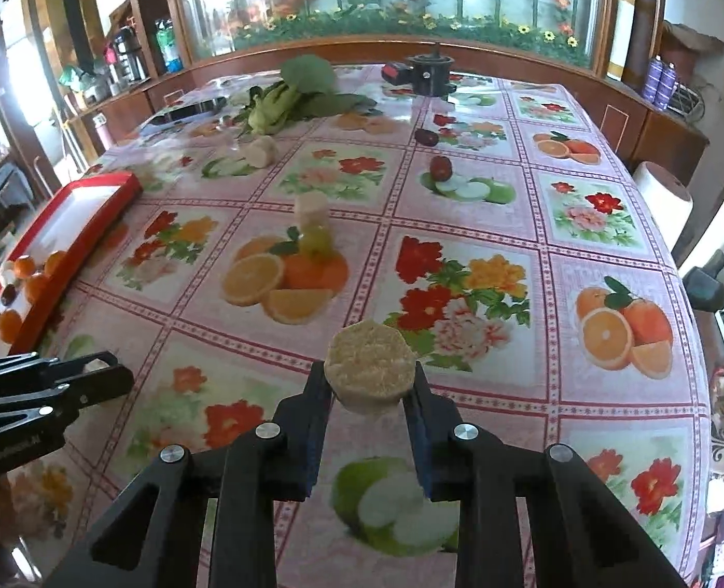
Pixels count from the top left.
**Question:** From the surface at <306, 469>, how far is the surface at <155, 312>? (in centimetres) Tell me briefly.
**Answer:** Looks like 19 centimeters.

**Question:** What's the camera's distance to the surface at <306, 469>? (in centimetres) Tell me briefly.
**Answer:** Estimated at 7 centimeters.

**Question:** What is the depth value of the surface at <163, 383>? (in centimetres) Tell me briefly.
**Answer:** The surface at <163, 383> sits about 17 centimeters away.

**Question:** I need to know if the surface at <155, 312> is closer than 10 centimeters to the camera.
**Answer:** No.

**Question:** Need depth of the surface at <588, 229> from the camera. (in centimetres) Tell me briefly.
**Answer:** 22 centimeters, roughly.

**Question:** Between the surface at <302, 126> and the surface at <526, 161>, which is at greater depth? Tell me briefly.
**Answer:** the surface at <302, 126>

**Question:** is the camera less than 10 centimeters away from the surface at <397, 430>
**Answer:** No.

